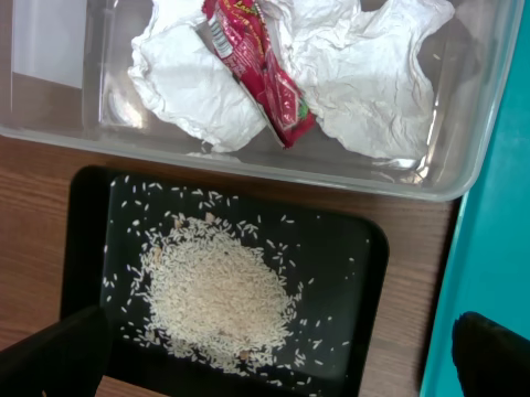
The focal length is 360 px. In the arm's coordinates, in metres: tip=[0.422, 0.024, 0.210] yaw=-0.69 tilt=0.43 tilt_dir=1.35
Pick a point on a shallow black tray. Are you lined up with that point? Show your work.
Shallow black tray: pixel (354, 265)
Going straight down, the gripper lands at: (332, 220)
Offset right in the picture ≈ 0.019 m
Offset up in the picture ≈ -0.037 m
Picture right, in the arm's axes = (cos(yaw), sin(yaw)) = (cos(-0.69), sin(-0.69)) = (0.771, -0.637)
Picture up, in the arm's axes = (-sin(yaw), cos(yaw)) = (0.637, 0.771)
Move = offset right * picture right + offset up * picture up = 0.019 * (0.771, -0.637) + (-0.037) * (0.637, 0.771) = (-0.009, -0.041) m
New position = tip + move = (0.422, 0.024) + (-0.009, -0.041) = (0.413, -0.017) m
Distance to move = sqrt((-0.009)^2 + (-0.041)^2) = 0.042 m
Lined up (within 0.02 m)? 0.042 >= 0.02, so no
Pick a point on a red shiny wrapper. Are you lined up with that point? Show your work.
Red shiny wrapper: pixel (262, 77)
Going straight down, the gripper lands at: (332, 220)
Offset right in the picture ≈ -0.052 m
Offset up in the picture ≈ 0.110 m
Picture right, in the arm's axes = (cos(yaw), sin(yaw)) = (cos(-0.69), sin(-0.69)) = (0.771, -0.637)
Picture up, in the arm's axes = (-sin(yaw), cos(yaw)) = (0.637, 0.771)
Move = offset right * picture right + offset up * picture up = -0.052 * (0.771, -0.637) + 0.110 * (0.637, 0.771) = (0.030, 0.118) m
New position = tip + move = (0.422, 0.024) + (0.030, 0.118) = (0.452, 0.142) m
Distance to move = sqrt(0.030^2 + 0.118^2) = 0.122 m
Lined up (within 0.02 m)? 0.122 >= 0.02, so no
